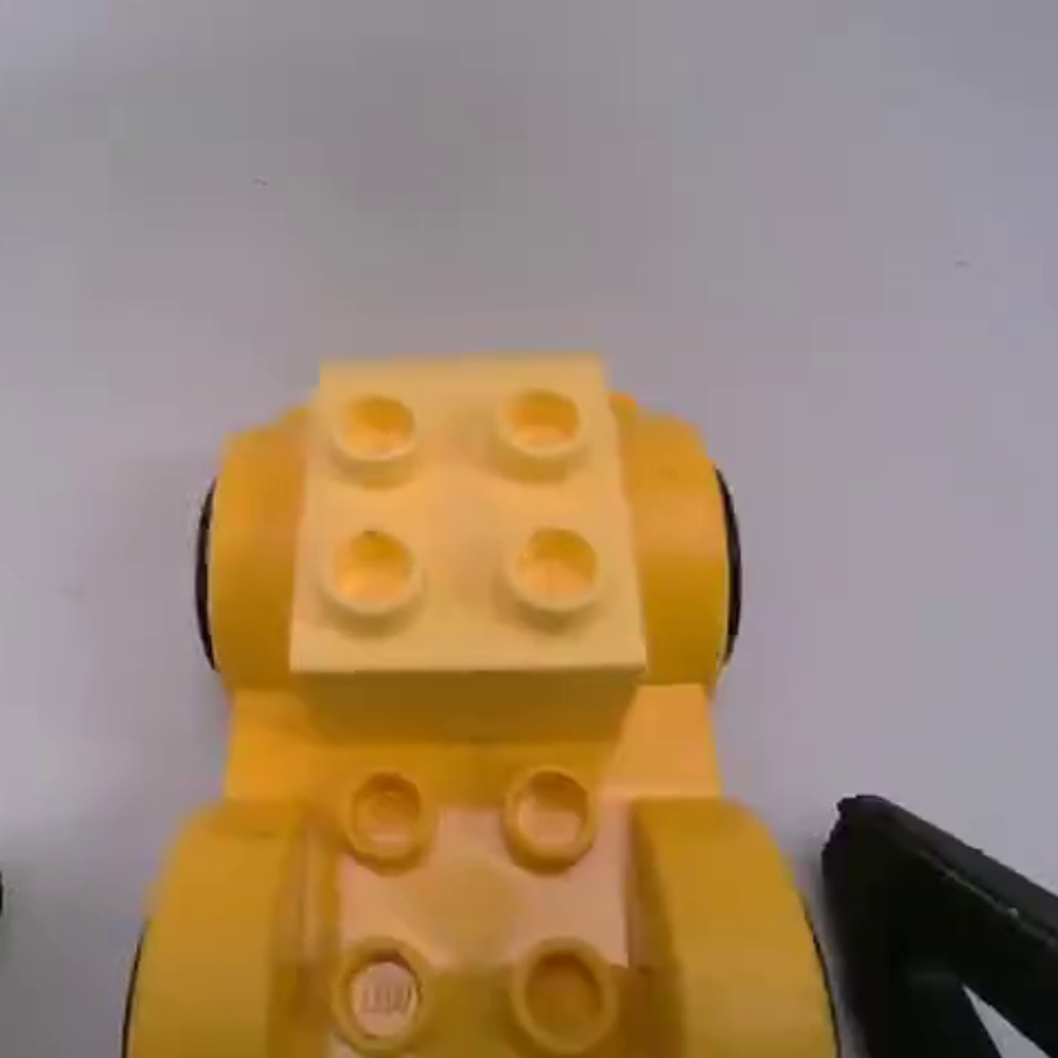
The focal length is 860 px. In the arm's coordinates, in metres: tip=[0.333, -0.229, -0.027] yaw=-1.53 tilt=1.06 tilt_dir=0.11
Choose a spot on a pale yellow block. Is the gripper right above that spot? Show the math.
Pale yellow block: pixel (468, 519)
Going straight down, the gripper lands at: (413, 849)
Gap right in the image ≈ 0.009 m
Gap up in the image ≈ 0.026 m
Image right, in the arm's axes = (cos(yaw), sin(yaw)) = (cos(-1.53), sin(-1.53)) = (0.041, -0.999)
Image up, in the arm's axes = (-sin(yaw), cos(yaw)) = (0.999, 0.041)
Move = gap right · image right + gap up · image up = 0.009 · (0.041, -0.999) + 0.026 · (0.999, 0.041) = (0.026, -0.008) m
Target = tip + move = (0.333, -0.229) + (0.026, -0.008) = (0.359, -0.237) m
Length of the move = √(0.026² + (-0.008)²) = 0.027 m
Lined up (within 0.02 m)? 0.027 ≥ 0.02, so no
